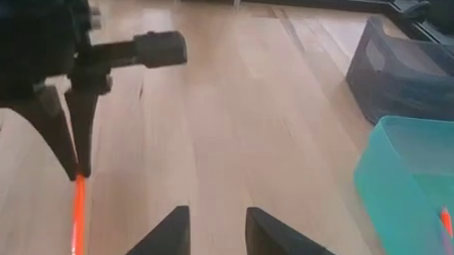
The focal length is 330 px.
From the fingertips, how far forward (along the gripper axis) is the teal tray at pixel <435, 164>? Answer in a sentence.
Measured along the approach axis, the fingertips are short of the teal tray at pixel <435, 164> by 228 mm.
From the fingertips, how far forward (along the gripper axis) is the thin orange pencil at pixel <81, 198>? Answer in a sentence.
Measured along the approach axis, the fingertips are short of the thin orange pencil at pixel <81, 198> by 154 mm.
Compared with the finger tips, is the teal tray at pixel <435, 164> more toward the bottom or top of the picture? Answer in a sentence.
The teal tray at pixel <435, 164> is nearer the top of the picture than the finger tips.
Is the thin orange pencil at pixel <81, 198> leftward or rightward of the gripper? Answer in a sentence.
The thin orange pencil at pixel <81, 198> lies to the gripper's left.
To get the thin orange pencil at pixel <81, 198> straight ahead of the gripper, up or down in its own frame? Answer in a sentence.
In the gripper's own frame, the vertical direction toward the thin orange pencil at pixel <81, 198> is down.
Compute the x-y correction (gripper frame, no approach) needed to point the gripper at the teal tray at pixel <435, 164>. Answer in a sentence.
Aligning the claw with the teal tray at pixel <435, 164> in the tool frame takes 248 mm right and 61 mm down.
